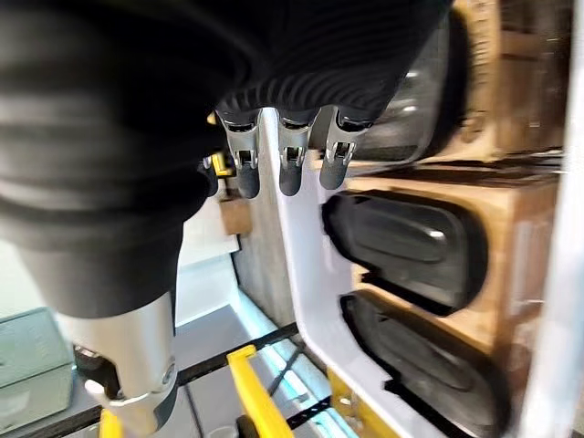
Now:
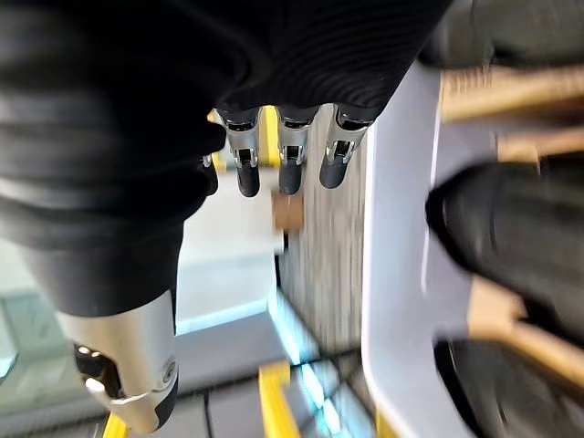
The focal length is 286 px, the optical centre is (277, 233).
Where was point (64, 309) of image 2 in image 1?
on the gripper
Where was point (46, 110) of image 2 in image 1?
on the gripper
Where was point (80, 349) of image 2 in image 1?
on the gripper
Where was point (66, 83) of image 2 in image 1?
on the gripper
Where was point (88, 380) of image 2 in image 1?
on the gripper
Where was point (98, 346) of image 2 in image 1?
on the gripper
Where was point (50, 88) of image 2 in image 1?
on the gripper
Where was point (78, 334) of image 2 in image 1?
on the gripper
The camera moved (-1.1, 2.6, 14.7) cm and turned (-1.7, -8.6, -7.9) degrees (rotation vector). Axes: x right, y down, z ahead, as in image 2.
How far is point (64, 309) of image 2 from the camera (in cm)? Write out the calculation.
Same point in image 1: it moves with the camera, so can't triangulate
Depth ≈ 6.5 cm
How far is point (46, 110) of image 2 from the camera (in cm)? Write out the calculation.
Same point in image 1: it moves with the camera, so can't triangulate
Depth ≈ 4.3 cm
